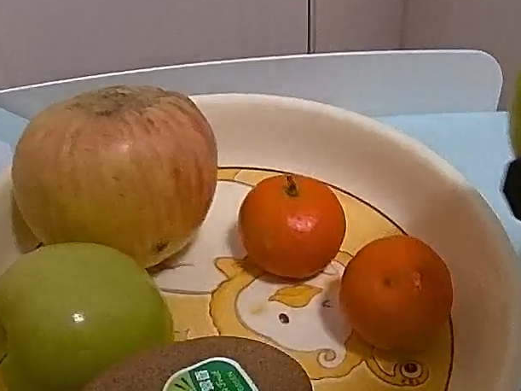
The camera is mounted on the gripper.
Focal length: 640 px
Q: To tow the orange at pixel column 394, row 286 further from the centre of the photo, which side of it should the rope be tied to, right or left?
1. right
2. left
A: 1.
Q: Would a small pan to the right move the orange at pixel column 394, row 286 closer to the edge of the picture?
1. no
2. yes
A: 1.
